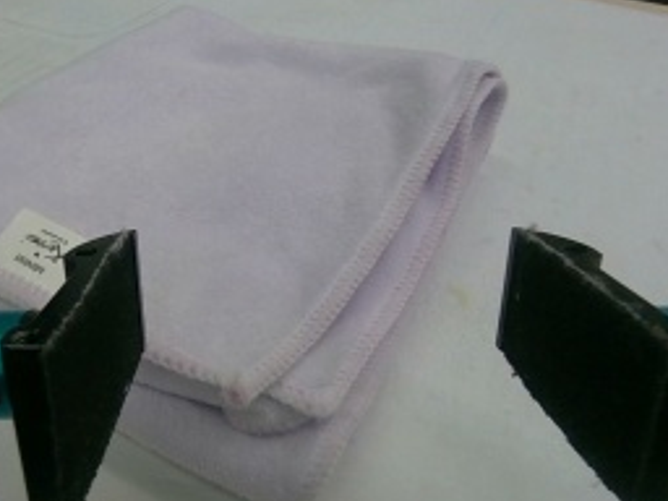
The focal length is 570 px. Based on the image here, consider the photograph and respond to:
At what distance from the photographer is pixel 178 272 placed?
0.156 metres

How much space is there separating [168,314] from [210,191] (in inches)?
2.09

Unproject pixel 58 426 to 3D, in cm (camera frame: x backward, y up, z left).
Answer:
(-6.6, -2.2, 3.4)

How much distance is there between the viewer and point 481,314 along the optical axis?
20.5 cm

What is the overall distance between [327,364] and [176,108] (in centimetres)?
12.2

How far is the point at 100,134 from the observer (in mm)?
193

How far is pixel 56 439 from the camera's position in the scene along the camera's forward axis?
0.065 m

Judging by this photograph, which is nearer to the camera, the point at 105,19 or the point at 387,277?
the point at 387,277

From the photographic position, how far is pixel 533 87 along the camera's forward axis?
0.321 metres

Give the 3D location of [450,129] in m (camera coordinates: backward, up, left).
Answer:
(-0.200, 0.042, -0.039)

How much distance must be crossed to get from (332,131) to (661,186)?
15.3 cm

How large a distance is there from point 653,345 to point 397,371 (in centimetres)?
11.6

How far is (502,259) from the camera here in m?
0.225

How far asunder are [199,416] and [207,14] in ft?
0.617

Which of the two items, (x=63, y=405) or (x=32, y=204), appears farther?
(x=32, y=204)

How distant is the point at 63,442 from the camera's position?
2.65 inches

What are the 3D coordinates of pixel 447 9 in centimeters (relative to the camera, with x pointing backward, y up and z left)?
(-39.2, 16.3, -7.5)

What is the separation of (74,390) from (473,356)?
0.145 meters

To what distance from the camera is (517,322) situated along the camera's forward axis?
10.4 cm

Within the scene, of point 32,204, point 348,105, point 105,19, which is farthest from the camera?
point 105,19

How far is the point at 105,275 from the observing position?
82 mm

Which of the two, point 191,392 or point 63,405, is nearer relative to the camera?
point 63,405

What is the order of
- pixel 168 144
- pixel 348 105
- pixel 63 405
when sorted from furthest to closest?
pixel 348 105
pixel 168 144
pixel 63 405
